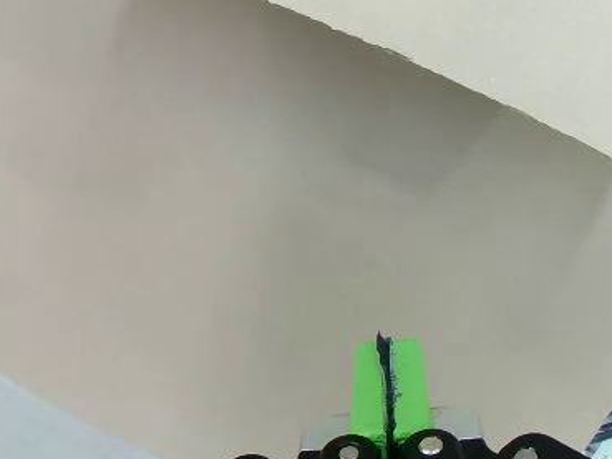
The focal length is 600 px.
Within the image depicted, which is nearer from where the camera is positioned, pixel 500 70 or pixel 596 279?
pixel 500 70

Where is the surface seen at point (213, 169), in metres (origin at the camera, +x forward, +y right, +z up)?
(0.419, -0.066, 0.042)

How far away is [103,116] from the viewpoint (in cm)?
41.8

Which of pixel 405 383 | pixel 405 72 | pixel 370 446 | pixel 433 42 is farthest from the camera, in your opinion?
pixel 405 72

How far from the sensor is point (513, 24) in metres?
0.242

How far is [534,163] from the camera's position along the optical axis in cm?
39.5

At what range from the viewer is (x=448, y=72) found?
0.766 ft

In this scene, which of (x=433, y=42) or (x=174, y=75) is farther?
(x=174, y=75)

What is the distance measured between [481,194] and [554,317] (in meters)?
0.112

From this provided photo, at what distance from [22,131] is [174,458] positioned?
0.972ft

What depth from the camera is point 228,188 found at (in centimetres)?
42.1

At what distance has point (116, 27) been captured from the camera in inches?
15.80

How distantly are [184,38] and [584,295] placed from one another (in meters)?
0.345

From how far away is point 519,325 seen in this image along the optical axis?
1.393 ft

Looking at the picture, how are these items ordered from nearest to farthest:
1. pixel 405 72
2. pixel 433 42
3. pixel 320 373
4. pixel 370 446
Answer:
pixel 370 446
pixel 433 42
pixel 405 72
pixel 320 373

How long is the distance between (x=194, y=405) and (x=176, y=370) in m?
0.033

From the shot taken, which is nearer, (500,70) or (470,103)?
(500,70)

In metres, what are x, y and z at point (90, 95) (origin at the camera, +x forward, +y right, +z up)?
(0.415, -0.159, 0.097)

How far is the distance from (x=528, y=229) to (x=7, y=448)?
169.1cm

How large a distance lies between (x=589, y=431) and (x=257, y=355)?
28.0 cm

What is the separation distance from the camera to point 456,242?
0.414 meters

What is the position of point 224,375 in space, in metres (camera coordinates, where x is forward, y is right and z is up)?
(0.457, -0.064, -0.114)

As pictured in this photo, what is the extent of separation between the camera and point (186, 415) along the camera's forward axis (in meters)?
0.471
